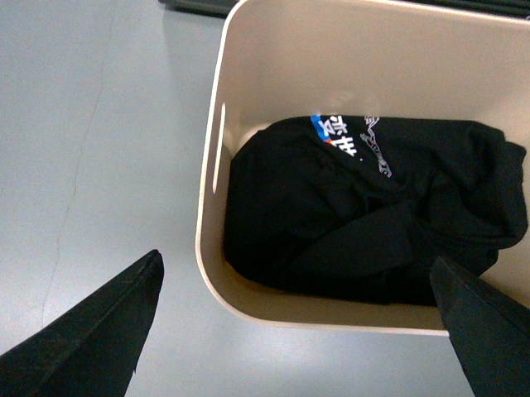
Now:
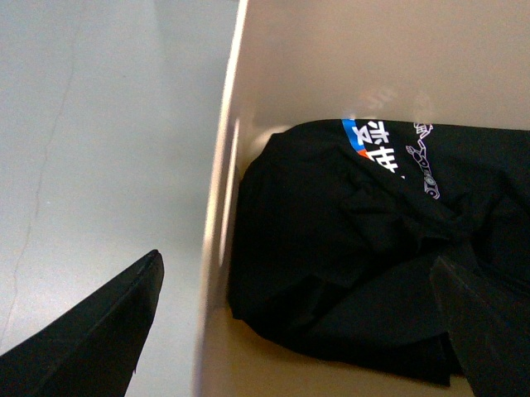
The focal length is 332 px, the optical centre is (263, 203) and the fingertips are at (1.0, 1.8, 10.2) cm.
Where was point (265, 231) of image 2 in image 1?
[250, 200]
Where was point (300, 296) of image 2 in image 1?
[278, 246]
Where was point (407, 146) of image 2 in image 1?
[361, 134]
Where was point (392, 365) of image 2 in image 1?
[347, 293]
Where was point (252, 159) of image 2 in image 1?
[241, 151]
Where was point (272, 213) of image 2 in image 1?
[256, 187]
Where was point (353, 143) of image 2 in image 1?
[320, 134]
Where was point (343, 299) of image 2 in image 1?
[310, 246]
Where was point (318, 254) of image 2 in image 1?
[292, 216]
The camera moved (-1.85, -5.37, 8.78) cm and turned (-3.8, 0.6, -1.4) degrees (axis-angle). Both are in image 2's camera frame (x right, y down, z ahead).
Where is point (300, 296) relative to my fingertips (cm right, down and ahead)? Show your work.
Match in image 1: (278, 246)
Lens distortion: small
Corrected for the turn = (278, 246) rotated by (3.8, -0.6, 1.4) degrees = (274, 224)
Disparity in y = 224 − 296 = -72 px
Pixels from centre = 224 − 203 = 21 px
Depth = (focal length × move down − pixels from centre × move ahead) / disparity = (332 × (-5.37) − 21 × 8.78) / (-72) = (-1782.84 − 184.38) / (-72) = -1967.22 / (-72) = 27.3 cm
Right of the camera = (x − centre x) × depth / focal length = (300 − 263) × 27.3 / 332 = 3.0 cm
Down from the camera = (y − centre y) × depth / focal length = (296 − 203) × 27.3 / 332 = 7.6 cm
Offset = (right, down, depth) − fingertips = (3.0, 7.6, 27.3) − (1.0, 1.8, 10.2) = (2.0, 5.8, 17.1) cm
Between the fingers? no
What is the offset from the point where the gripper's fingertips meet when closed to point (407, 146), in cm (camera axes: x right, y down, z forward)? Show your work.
Match in image 1: (361, 134)
Lens distortion: small
Corrected for the turn = (361, 134) rotated by (3.8, -0.6, 1.4) degrees = (361, 113)
Disparity in x = 361 − 407 = -46 px
Pixels from centre = 361 − 263 = 98 px
Depth = (focal length × move right − pixels from centre × move ahead) / disparity = (332 × (-1.85) − 98 × 8.78) / (-46) = (-614.2 − 860.44) / (-46) = -1474.64 / (-46) = 32.1 cm
Right of the camera = (x − centre x) × depth / focal length = (407 − 263) × 32.1 / 332 = 13.9 cm
Down from the camera = (y − centre y) × depth / focal length = (146 − 203) × 32.1 / 332 = -5.5 cm
Offset = (right, down, depth) − fingertips = (13.9, -5.5, 32.1) − (1.0, 1.8, 10.2) = (12.9, -7.3, 21.9) cm
Between the fingers? no
